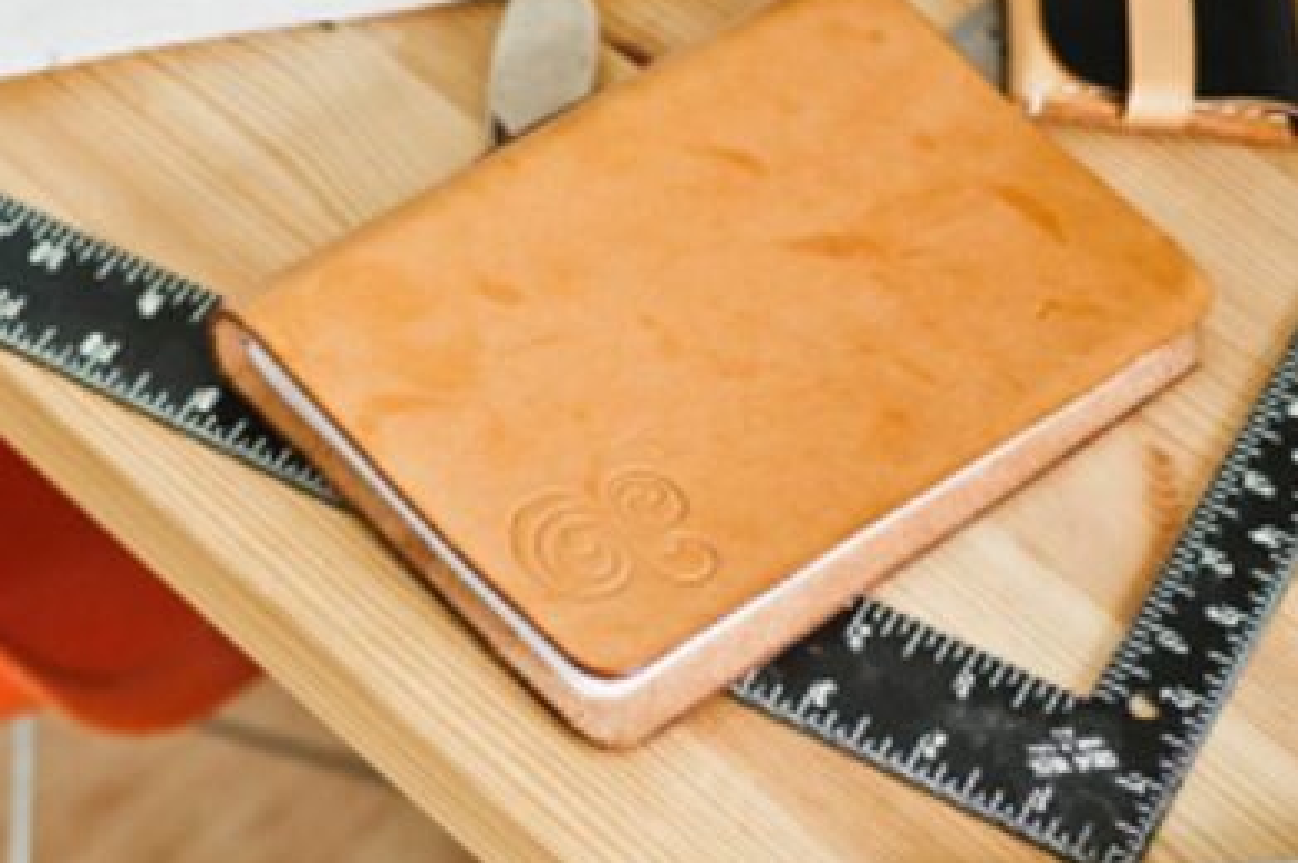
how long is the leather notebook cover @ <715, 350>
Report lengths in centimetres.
approx. 18.0 cm

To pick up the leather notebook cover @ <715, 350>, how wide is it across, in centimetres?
approx. 12.3 cm

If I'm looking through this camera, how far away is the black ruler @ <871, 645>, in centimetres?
approx. 87.2 cm

